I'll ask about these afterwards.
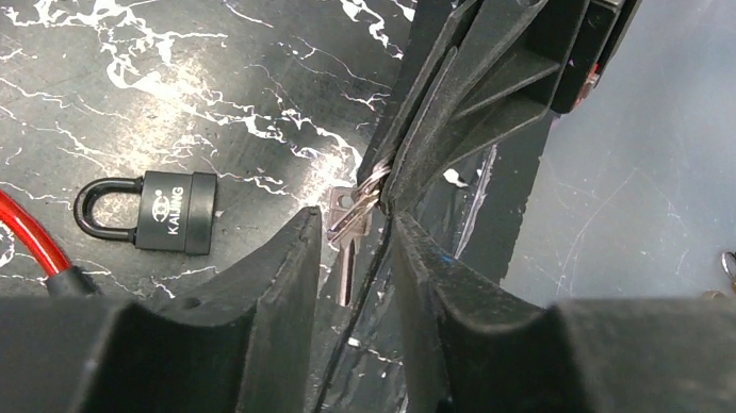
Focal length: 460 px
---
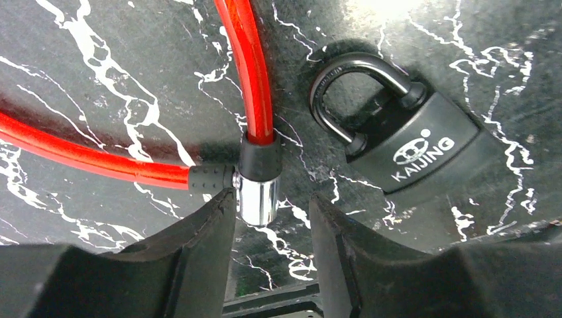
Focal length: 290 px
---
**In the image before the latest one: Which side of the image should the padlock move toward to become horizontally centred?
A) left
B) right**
B)

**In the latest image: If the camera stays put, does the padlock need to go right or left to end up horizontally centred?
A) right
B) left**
B)

